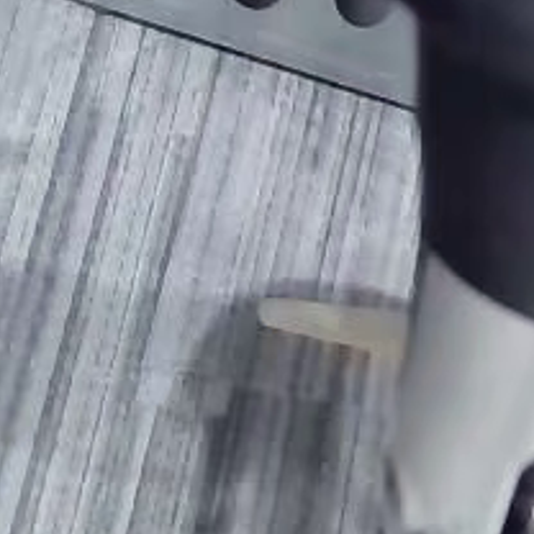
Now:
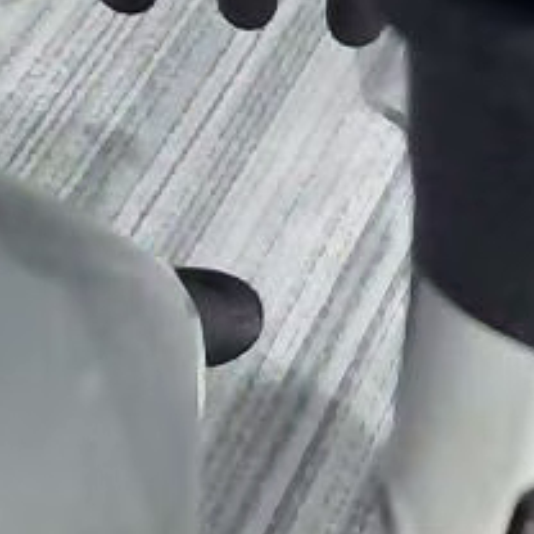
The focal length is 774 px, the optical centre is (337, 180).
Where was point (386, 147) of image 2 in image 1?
[71, 28]
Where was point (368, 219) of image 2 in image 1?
[71, 100]
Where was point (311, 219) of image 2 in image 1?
[11, 112]
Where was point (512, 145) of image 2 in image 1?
on the gripper
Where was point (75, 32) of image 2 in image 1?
out of view
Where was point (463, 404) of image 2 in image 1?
on the gripper
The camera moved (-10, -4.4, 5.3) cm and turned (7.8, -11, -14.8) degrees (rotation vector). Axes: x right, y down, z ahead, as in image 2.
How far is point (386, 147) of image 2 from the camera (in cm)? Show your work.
In image 1: (71, 28)
Lens distortion: small
Corrected for the turn = (71, 28) rotated by (-7.8, 11, 14.8) degrees = (262, 98)
Shift in x = 262 - 386 = -124 px
Pixels from centre = 262 - 337 = -75 px
Depth = (focal length * move right - pixels from centre * move ahead) / shift = (774 * (-10) - (-75) * 5.3) / (-124) = (-7740 - (-397.5)) / (-124) = -7342.5 / (-124) = 59.2 cm
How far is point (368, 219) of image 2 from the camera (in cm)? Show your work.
In image 1: (71, 100)
Lens distortion: small
Corrected for the turn = (71, 100) rotated by (-7.8, 11, 14.8) degrees = (243, 163)
Shift in x = 243 - 368 = -125 px
Pixels from centre = 243 - 337 = -94 px
Depth = (focal length * move right - pixels from centre * move ahead) / shift = (774 * (-10) - (-94) * 5.3) / (-125) = (-7740 - (-498.2)) / (-125) = -7241.8 / (-125) = 57.9 cm
